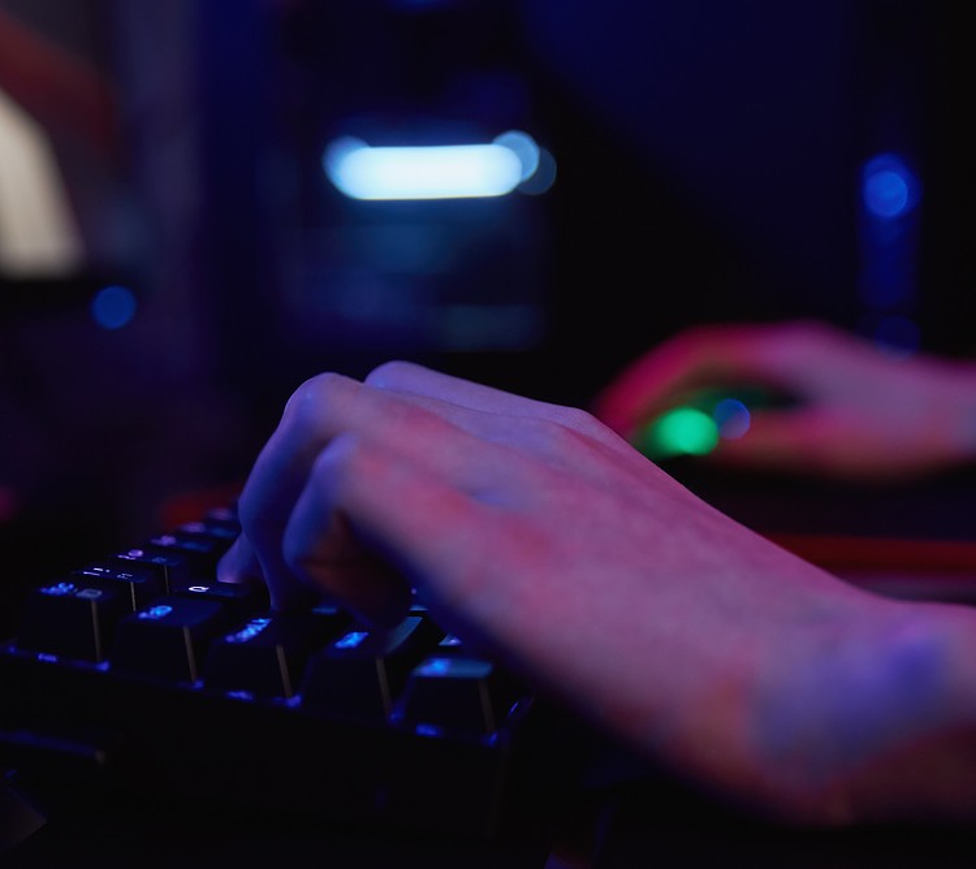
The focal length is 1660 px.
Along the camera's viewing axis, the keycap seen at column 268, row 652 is 23.1 centimetres out.
